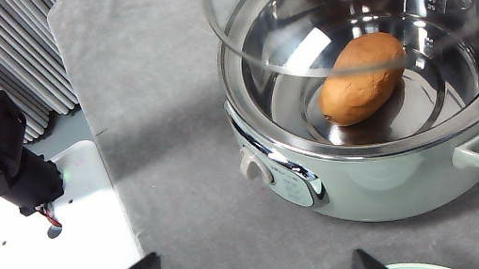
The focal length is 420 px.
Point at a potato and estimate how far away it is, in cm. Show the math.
Position in the image: (359, 79)
Opposite edges: (335, 123), (390, 34)
Span in the image = √((390 - 335)² + (123 - 34)²) = 105 px
Physical span ≈ 8.9 cm
Depth = focal length × physical span / span in the image = 420 × 8.9 / 105 = 35.6 cm
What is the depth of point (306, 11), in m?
0.421
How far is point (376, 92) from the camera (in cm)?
35.7
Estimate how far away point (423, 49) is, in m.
0.414
